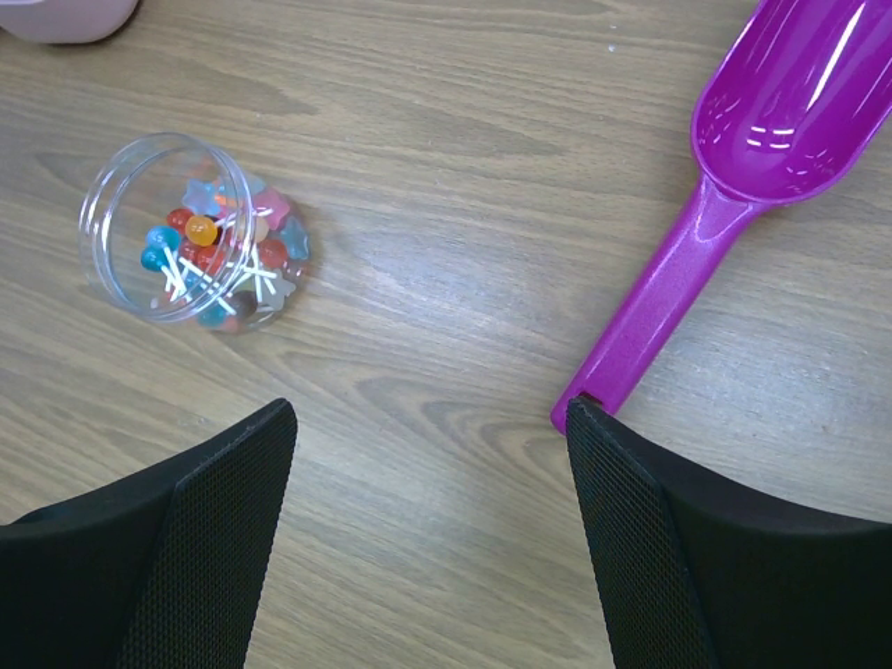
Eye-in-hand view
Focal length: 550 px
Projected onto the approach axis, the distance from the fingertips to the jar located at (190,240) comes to 0.127m.
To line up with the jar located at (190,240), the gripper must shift left.
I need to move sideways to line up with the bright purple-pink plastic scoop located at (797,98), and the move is 0.142m right.
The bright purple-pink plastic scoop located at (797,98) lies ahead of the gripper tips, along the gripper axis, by 0.124m.
